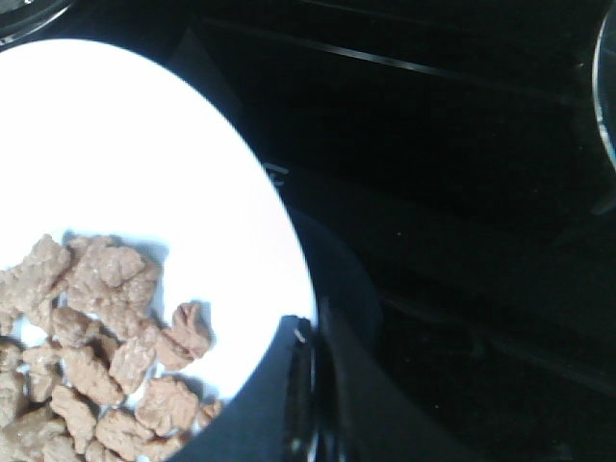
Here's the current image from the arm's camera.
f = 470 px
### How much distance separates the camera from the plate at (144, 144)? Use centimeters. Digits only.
14.7

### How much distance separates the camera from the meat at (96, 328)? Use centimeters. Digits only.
16.6

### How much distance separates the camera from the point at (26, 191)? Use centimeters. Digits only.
17.7

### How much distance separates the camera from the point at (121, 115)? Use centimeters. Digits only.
14.5

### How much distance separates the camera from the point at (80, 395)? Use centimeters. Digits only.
16.7

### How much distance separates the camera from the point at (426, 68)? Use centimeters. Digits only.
20.8

